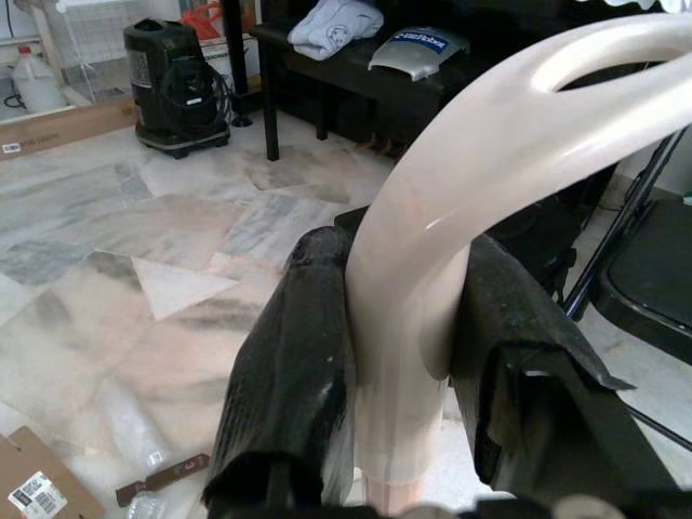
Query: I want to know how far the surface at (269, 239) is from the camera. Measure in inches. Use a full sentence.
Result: The estimated depth of the surface at (269, 239) from the camera is 49.0 inches.
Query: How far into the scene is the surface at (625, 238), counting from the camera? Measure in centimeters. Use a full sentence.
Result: The z-distance from the camera to the surface at (625, 238) is 71.0 centimeters.
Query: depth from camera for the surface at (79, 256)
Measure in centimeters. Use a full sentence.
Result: The distance from the camera to the surface at (79, 256) is 115.3 centimeters.
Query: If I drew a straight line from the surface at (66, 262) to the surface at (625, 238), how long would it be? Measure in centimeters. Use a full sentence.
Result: Measured in 3D, the distance from the surface at (66, 262) to the surface at (625, 238) is 126.1 centimeters.
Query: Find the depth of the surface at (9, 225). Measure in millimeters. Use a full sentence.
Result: From the viewpoint of this photo, the surface at (9, 225) is 1242 millimeters away.
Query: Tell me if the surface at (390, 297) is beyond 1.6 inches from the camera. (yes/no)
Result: Yes.
